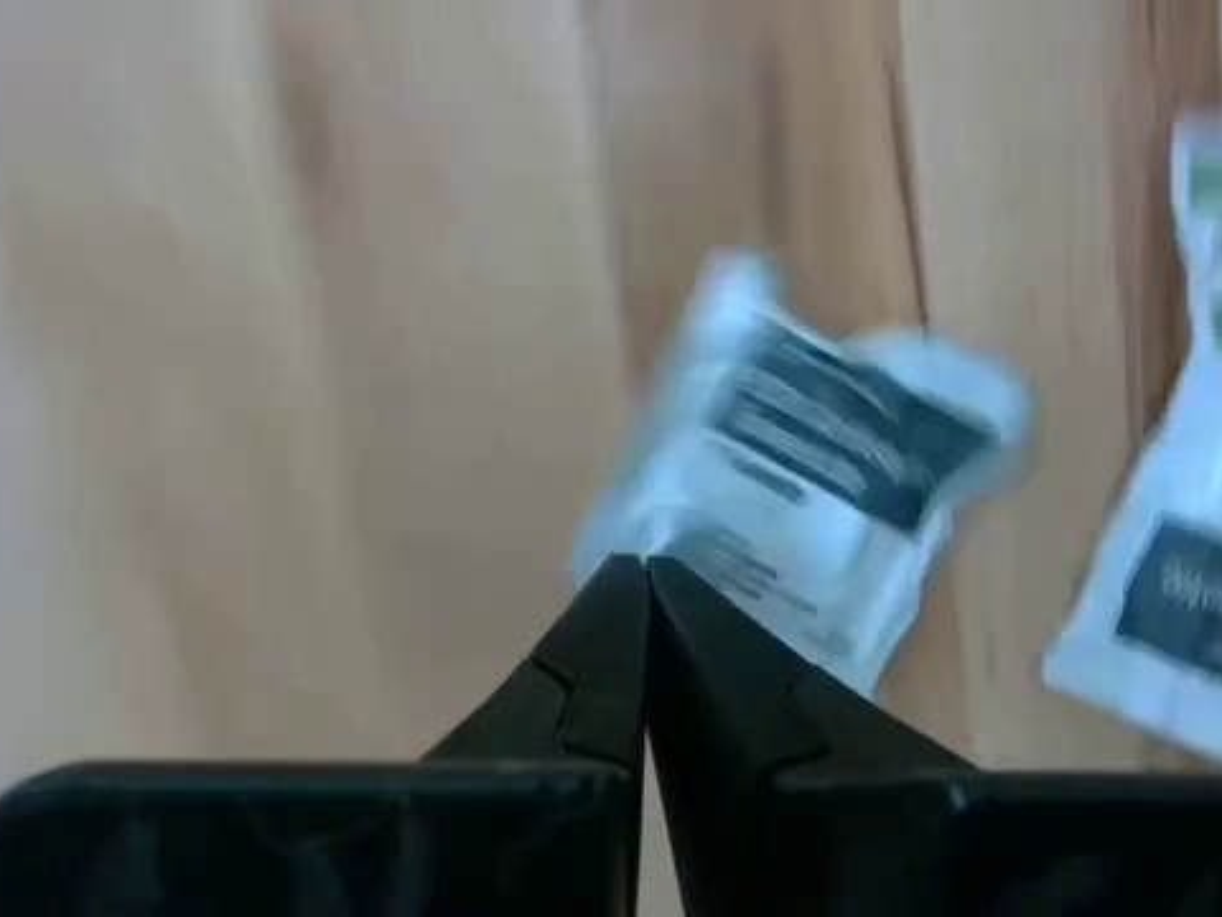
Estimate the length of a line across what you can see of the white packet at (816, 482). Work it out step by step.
Physical size ≈ 4.9 cm
Edge pixels: (651, 410), (946, 540)
Size in pixels = √((946 - 651)² + (540 - 410)²) = 322 px
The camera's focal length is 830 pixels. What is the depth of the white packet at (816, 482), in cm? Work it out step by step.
Distance = focal length · physical size / size in pixels = 830 · 4.9 / 322 = 12.6 cm
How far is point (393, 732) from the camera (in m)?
0.127
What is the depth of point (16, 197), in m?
0.118
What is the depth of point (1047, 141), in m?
0.117
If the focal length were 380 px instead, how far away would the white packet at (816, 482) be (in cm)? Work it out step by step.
Distance = focal length · physical size / size in pixels = 380 · 4.9 / 322 = 5.8 cm
